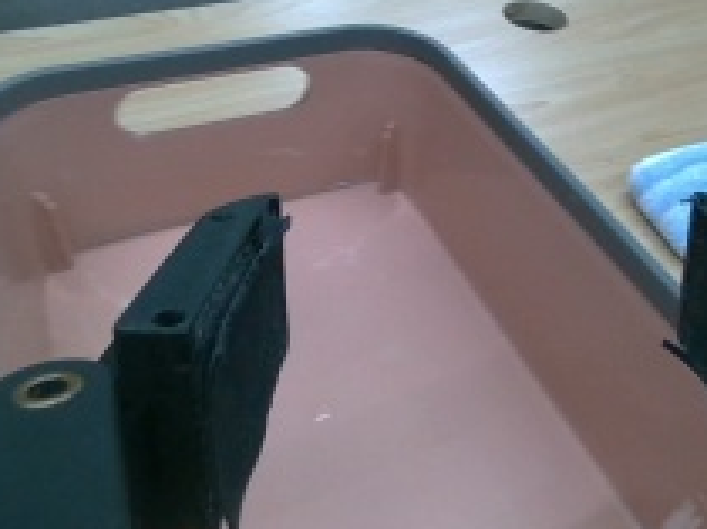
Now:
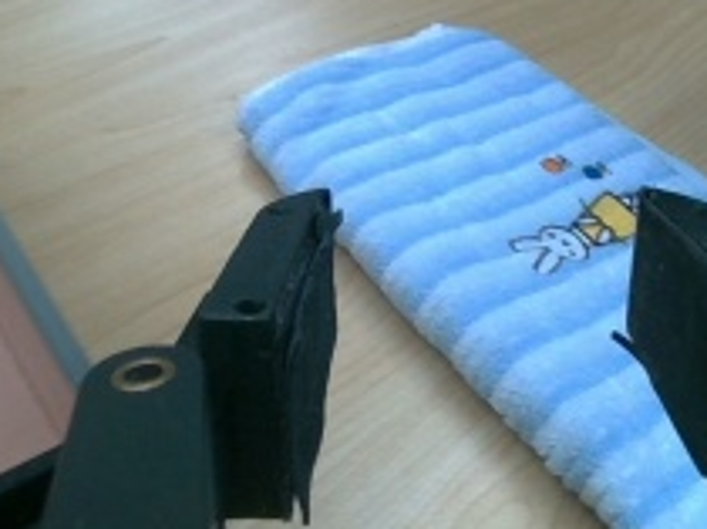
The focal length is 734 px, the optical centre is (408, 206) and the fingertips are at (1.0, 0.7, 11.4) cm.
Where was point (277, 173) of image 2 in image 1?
[666, 226]
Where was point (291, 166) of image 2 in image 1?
[681, 223]
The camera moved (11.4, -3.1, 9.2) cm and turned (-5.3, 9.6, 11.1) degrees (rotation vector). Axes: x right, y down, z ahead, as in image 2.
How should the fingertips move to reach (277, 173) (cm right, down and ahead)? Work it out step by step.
Same point in image 1: (666, 226)
Lens distortion: small
Corrected for the turn = (666, 226) rotated by (5.3, -9.6, -11.1) degrees = (528, 122)
Parallax in x = 528 - 277 = 251 px
Pixels from centre = 528 - 408 = 120 px
Depth = (focal length · move right - pixels from centre · move ahead) / parallax = (734 · 11.4 - 120 · 9.2) / 251 = (8367.6 - 1104) / 251 = 7263.6 / 251 = 28.9 cm
Right of the camera = (x - centre x) · depth / focal length = (277 - 408) · 28.9 / 734 = -5.2 cm
Down from the camera = (y - centre y) · depth / focal length = (173 - 206) · 28.9 / 734 = -1.3 cm
Offset = (right, down, depth) - fingertips = (-5.2, -1.3, 28.9) - (1.0, 0.7, 11.4) = (-6.2, -2.0, 17.5) cm
If I closed now, would that point be between the fingertips? no
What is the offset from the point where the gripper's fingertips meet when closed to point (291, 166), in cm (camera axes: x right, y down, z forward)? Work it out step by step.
Same point in image 1: (681, 223)
Lens distortion: small
Corrected for the turn = (681, 223) rotated by (5.3, -9.6, -11.1) degrees = (542, 117)
Parallax in x = 542 - 291 = 251 px
Pixels from centre = 542 - 408 = 134 px
Depth = (focal length · move right - pixels from centre · move ahead) / parallax = (734 · 11.4 - 134 · 9.2) / 251 = (8367.6 - 1232.8) / 251 = 7134.8 / 251 = 28.4 cm
Right of the camera = (x - centre x) · depth / focal length = (291 - 408) · 28.4 / 734 = -4.5 cm
Down from the camera = (y - centre y) · depth / focal length = (166 - 206) · 28.4 / 734 = -1.5 cm
Offset = (right, down, depth) - fingertips = (-4.5, -1.5, 28.4) - (1.0, 0.7, 11.4) = (-5.5, -2.2, 17.0) cm
If I closed now, would that point be between the fingertips? no
